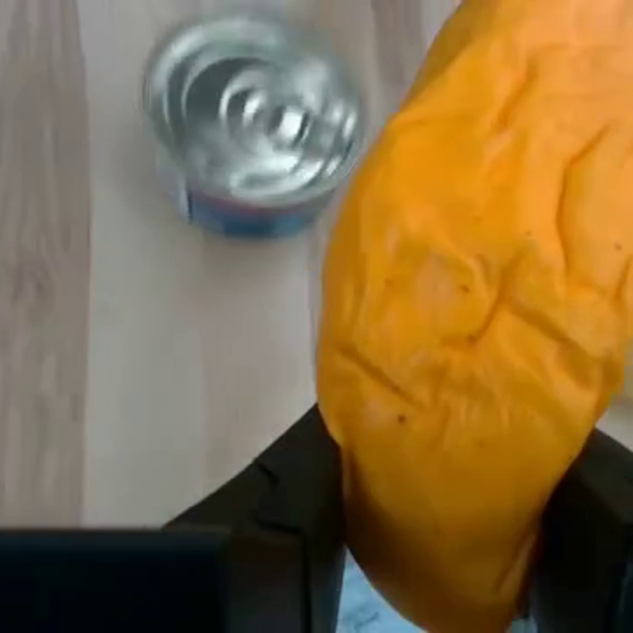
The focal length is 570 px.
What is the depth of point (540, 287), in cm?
7.2
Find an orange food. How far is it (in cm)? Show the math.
Pixel: (502, 301)
Edge pixels: (333, 231), (626, 348)
Apparent size = sqrt((626 - 333)^2 + (348 - 231)^2) = 315 px
Actual size ≈ 4.3 cm
Depth = focal length * actual size / apparent size = 570 * 4.3 / 315 = 7.8 cm
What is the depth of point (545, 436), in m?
0.073
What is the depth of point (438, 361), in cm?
7.4
